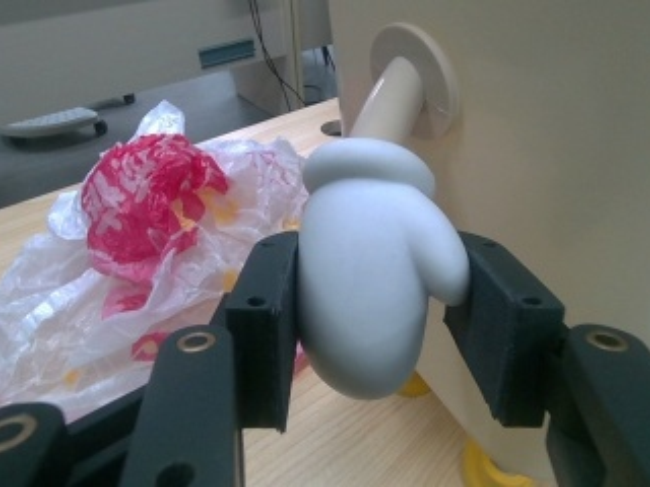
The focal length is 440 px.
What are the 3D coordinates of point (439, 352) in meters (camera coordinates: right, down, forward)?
(0.049, 0.046, 0.186)

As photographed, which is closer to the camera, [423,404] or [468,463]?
[468,463]

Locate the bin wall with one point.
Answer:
(608,153)

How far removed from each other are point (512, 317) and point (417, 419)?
210 millimetres

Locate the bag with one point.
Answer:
(131, 234)

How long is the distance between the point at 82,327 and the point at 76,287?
0.03 metres

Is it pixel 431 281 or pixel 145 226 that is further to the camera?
pixel 145 226

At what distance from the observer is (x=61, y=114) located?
1.75 metres

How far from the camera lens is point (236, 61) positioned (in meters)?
1.54

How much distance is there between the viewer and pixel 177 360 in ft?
0.22

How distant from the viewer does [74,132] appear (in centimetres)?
185.4

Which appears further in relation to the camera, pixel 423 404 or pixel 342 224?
pixel 423 404

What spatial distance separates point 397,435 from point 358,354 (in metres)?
0.20

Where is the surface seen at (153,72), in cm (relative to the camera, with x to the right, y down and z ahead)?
(-54.7, -54.7, 139.9)

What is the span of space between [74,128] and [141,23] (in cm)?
68.1

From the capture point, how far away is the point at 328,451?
24.9 cm

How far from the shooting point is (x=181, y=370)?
6.3 cm

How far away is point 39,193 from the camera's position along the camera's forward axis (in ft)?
4.95

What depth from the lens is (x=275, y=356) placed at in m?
0.07
